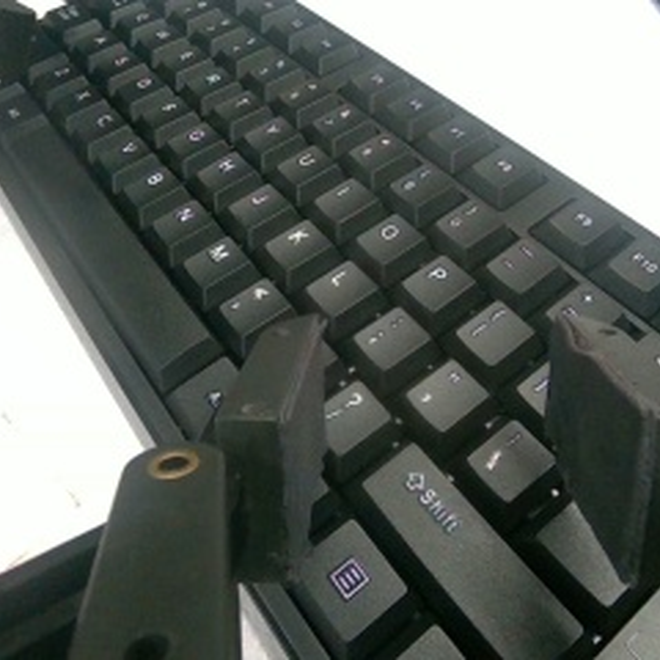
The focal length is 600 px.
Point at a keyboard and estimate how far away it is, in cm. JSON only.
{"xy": [248, 182], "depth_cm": 17.0}
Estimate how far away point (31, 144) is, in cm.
18.9
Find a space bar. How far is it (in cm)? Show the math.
Location: (160, 325)
Opposite edges: (81, 271), (133, 236)
Apparent size = √((133 - 81)² + (271 - 236)²) = 63 px
Real size ≈ 1.6 cm
Distance = focal length × real size / apparent size = 600 × 1.6 / 63 = 15.2 cm
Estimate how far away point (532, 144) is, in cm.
20.7
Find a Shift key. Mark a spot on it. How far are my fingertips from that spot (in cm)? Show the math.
Where the fingertips would meet: pixel (431, 364), depth ≈ 11.2 cm
Shift key: pixel (504, 617), depth ≈ 10.3 cm
Ahead = object depth - fingertip depth = 10.3 - 11.2 = -0.9 cm
Right of the fingertips ≈ 1.2 cm
Down from the fingertips ≈ 4.4 cm
Straight-line distance = √(ahead² + right² + down²) = √((-0.9)² + 1.2² + 4.4²) = 4.6 cm
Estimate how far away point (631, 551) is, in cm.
7.4
